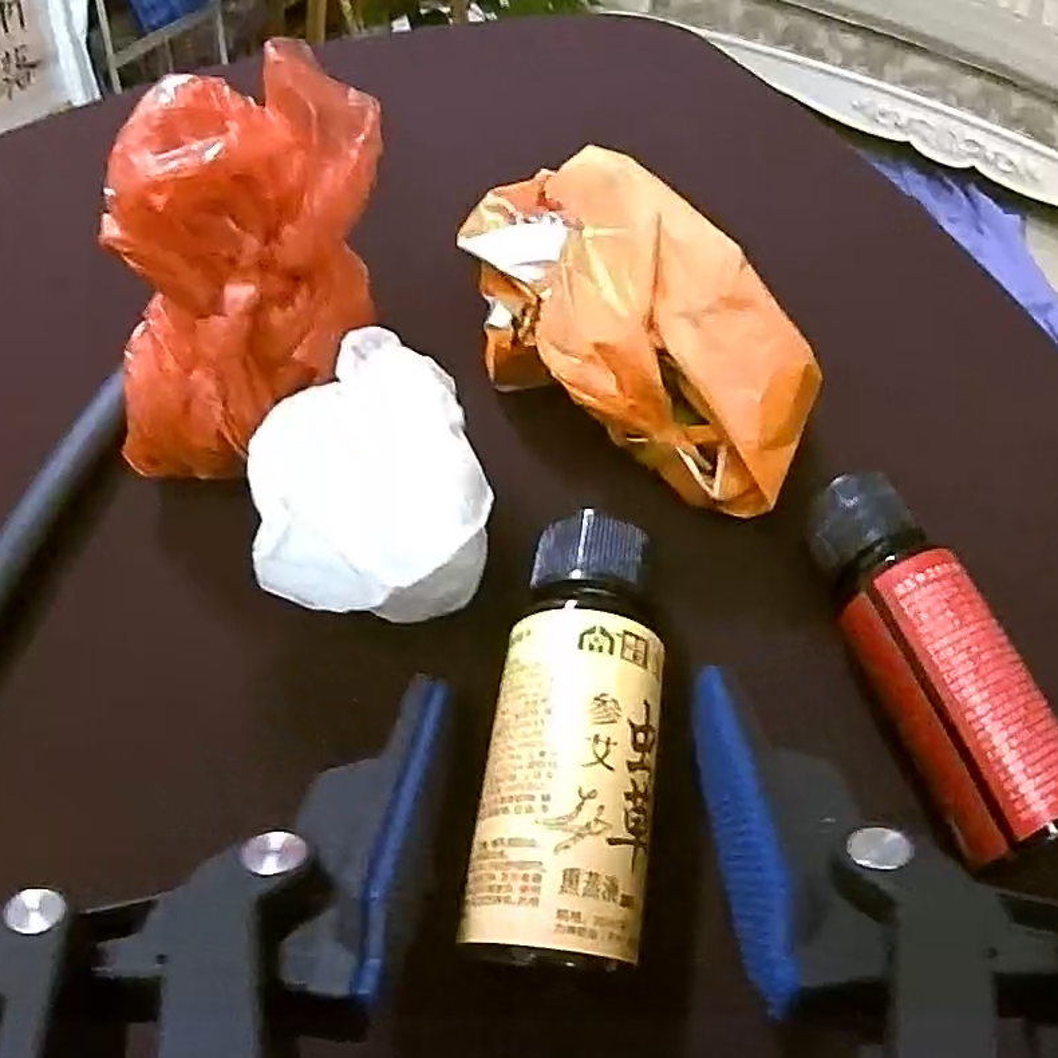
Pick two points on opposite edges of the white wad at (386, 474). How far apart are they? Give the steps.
Physical span ≈ 3.7 cm
Edges: (246, 457), (490, 487)
Span in pixels = √((490 − 246)² + (487 − 457)²) = 246 px
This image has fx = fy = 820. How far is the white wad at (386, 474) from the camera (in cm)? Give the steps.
Distance = focal length × physical span / span in pixels = 820 × 3.7 / 246 = 12.3 cm
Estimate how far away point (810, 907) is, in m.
0.072
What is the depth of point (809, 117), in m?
0.268
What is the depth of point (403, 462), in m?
0.117
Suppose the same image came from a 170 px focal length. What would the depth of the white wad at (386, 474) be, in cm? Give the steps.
Distance = focal length × physical span / span in pixels = 170 × 3.7 / 246 = 2.6 cm
